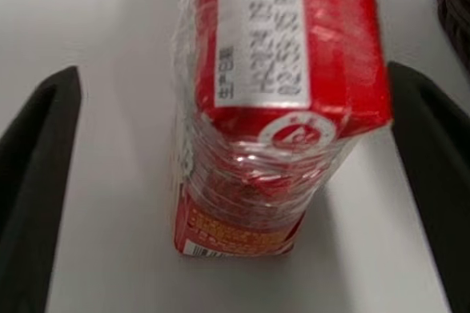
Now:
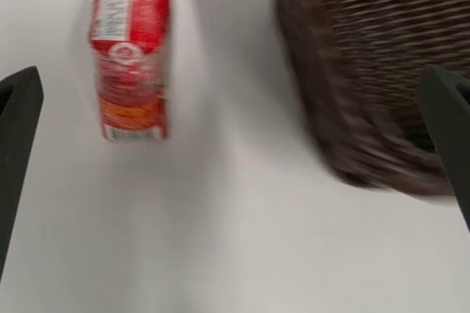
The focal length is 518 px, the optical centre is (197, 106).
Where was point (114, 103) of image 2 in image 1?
[221, 222]
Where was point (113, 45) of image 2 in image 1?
[273, 119]
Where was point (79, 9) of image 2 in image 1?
[117, 5]
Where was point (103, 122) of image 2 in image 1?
[184, 235]
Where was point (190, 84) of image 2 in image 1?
hidden
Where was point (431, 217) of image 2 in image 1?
out of view
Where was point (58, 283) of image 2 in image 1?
out of view
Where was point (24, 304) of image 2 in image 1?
out of view
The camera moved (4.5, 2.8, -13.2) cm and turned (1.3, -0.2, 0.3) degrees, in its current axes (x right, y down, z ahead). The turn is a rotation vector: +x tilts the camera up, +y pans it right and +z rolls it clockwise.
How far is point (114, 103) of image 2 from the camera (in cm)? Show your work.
In image 1: (221, 222)
Lens distortion: small
Without the rotation = (221, 222) rotated by (-1.3, 0.2, -0.3) degrees = (224, 234)
Disparity in y = 234 - 103 = 131 px
Pixels from centre = 234 - 106 = 128 px
Depth = (focal length * move down - pixels from centre * move ahead) / disparity = (518 * 2.8 - 128 * (-13.2)) / 131 = (1450.4 - (-1689.6)) / 131 = 3140 / 131 = 24.0 cm
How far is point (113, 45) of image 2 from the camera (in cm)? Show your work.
In image 1: (273, 119)
Lens distortion: small
Without the rotation = (273, 119) rotated by (-1.3, 0.2, -0.3) degrees = (275, 130)
Disparity in x = 275 - 113 = 162 px
Pixels from centre = 275 - 197 = 78 px
Depth = (focal length * move right - pixels from centre * move ahead) / disparity = (518 * 4.5 - 78 * (-13.2)) / 162 = (2331 - (-1029.6)) / 162 = 3360.6 / 162 = 20.7 cm
